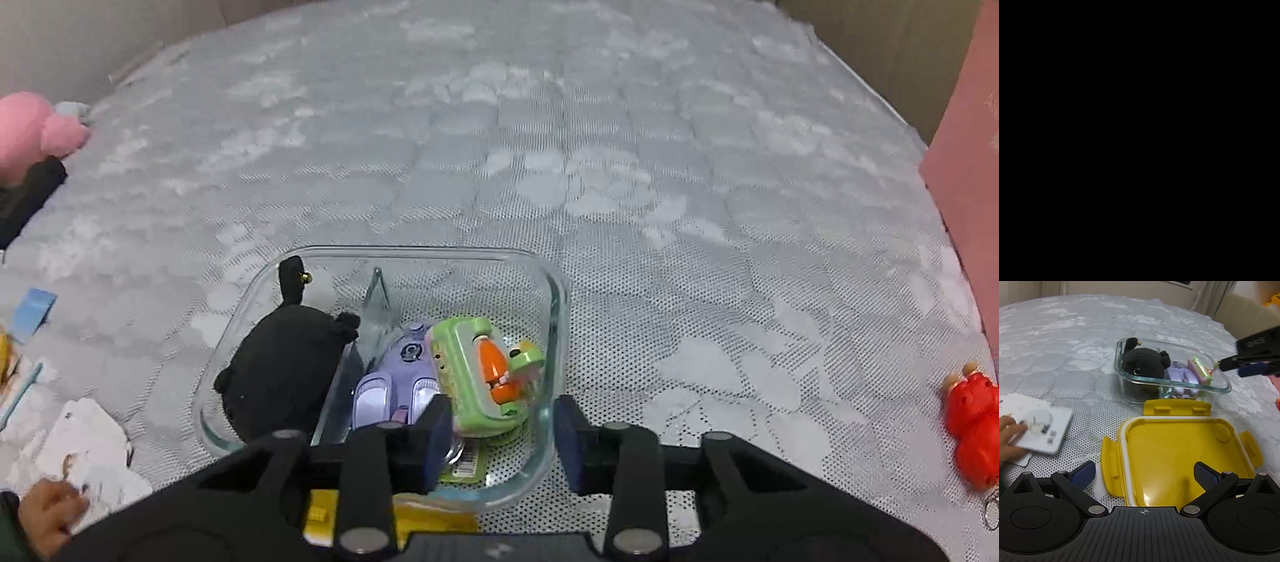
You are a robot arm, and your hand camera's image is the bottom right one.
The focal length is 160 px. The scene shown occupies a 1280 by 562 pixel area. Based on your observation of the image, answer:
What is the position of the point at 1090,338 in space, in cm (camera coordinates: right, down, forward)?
(-12.5, -20.9, 35.9)

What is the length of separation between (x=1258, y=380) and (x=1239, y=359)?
1.360ft

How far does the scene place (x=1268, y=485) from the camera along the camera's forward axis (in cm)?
6.7

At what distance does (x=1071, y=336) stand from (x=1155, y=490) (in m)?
0.41

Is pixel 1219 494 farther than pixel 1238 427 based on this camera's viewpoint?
No

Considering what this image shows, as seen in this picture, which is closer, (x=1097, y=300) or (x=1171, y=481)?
(x=1171, y=481)

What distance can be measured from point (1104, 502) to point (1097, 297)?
44.38 inches

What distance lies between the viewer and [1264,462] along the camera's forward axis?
21.3cm

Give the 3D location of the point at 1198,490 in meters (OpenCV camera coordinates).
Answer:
(0.067, 0.079, 0.167)

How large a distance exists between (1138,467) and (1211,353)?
454 millimetres

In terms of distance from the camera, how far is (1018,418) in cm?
17.8

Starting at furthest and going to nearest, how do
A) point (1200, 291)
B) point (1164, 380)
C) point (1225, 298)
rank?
point (1200, 291) → point (1225, 298) → point (1164, 380)

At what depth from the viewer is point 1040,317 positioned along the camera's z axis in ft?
1.52

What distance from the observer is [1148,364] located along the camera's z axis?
21.4cm

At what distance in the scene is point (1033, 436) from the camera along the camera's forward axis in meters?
0.17

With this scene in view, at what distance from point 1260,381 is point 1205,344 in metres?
0.24

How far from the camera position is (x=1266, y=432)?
26.7 cm

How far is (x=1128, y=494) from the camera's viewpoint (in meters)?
0.15

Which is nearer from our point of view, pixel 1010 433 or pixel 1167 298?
pixel 1010 433

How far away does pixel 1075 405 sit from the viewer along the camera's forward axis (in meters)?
0.21

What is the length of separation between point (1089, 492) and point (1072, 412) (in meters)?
0.11

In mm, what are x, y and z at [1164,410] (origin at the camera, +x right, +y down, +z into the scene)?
(36, -16, 229)

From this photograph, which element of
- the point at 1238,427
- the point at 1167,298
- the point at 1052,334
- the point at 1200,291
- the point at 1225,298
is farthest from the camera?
the point at 1167,298
